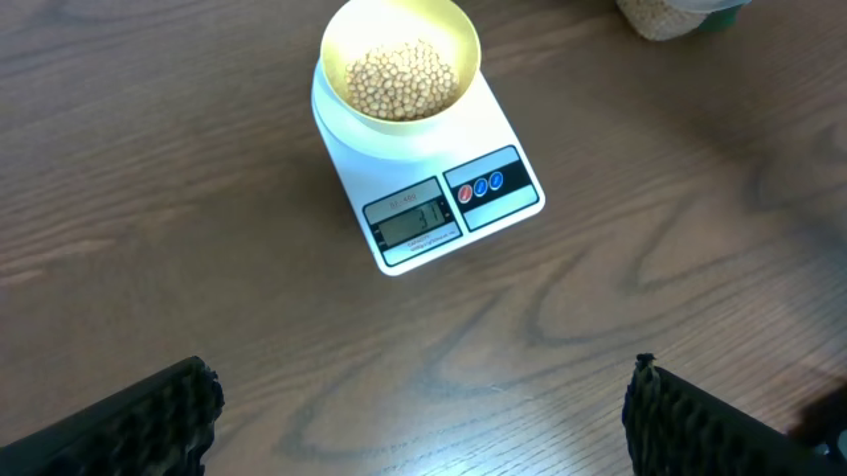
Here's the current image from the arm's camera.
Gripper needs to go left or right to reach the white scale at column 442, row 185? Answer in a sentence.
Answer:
For alignment with the white scale at column 442, row 185, the direction of travel is right.
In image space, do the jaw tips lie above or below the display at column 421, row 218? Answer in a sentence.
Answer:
The jaw tips appear below the display at column 421, row 218 in the picture.
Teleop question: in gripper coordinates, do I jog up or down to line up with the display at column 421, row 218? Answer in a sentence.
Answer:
In the tool frame, the vertical direction toward the display at column 421, row 218 is down.
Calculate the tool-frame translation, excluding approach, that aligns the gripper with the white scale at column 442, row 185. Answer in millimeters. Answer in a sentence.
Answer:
The in-plane displacement from the gripper axis to the white scale at column 442, row 185 amounts to 13 millimeters right and 46 millimeters down.
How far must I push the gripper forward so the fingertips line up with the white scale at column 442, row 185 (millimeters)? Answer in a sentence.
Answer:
Moving straight along its axis, the tool tip reaches the level of the white scale at column 442, row 185 after 270 millimeters.
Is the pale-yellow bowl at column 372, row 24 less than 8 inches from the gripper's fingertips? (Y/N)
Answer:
N
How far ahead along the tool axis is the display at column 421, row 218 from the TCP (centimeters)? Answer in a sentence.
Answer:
Ignoring sideways offset, the display at column 421, row 218 is ahead of the fingertips along the gripper's pointing direction by 25.3 centimeters.
